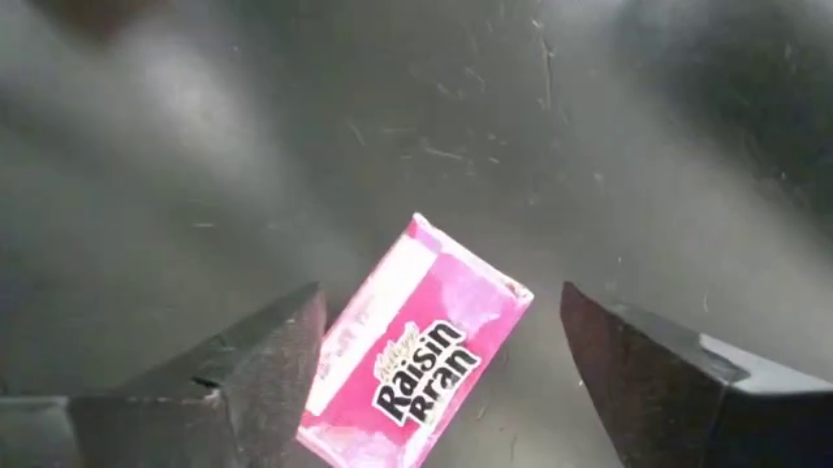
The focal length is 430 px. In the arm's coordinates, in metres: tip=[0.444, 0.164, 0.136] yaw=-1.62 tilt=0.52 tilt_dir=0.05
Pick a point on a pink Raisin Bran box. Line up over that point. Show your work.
Pink Raisin Bran box: at (435, 310)
Where the gripper would land: (458, 308)
Error right in the picture ≈ -0.006 m
Error up in the picture ≈ -0.001 m
Picture right, in the arm's axes = (cos(yaw), sin(yaw)) = (cos(-1.62), sin(-1.62)) = (-0.049, -0.999)
Picture up, in the arm's axes = (-sin(yaw), cos(yaw)) = (0.999, -0.049)
Move = error right × picture right + error up × picture up = -0.006 × (-0.049, -0.999) + (-0.001) × (0.999, -0.049) = (-0.001, 0.006) m
Goal = tip + move = (0.444, 0.164) + (-0.001, 0.006) = (0.443, 0.170) m
Distance to move = √((-0.001)² + 0.006²) = 0.006 m
Lined up before moving (within 0.02 m)? 0.006 < 0.02, so yes
